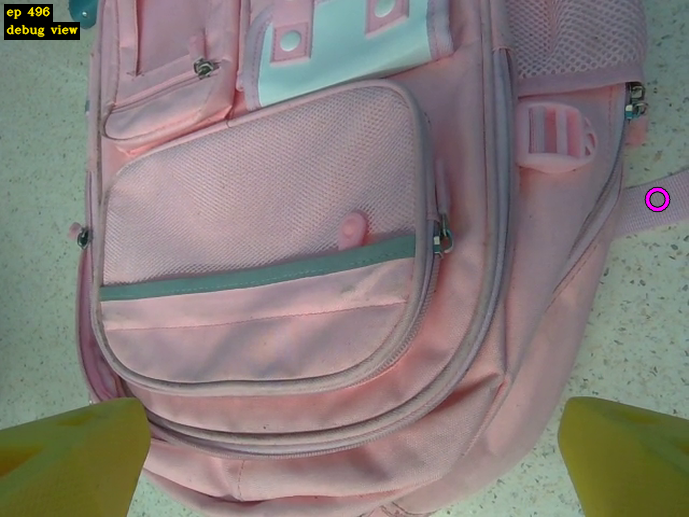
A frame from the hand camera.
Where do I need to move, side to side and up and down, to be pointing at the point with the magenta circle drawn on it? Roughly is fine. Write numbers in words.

one hundred seventy millimetres right, then one millimetre up

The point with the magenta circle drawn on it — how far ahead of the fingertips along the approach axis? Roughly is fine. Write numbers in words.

one hundred fifty-five millimetres

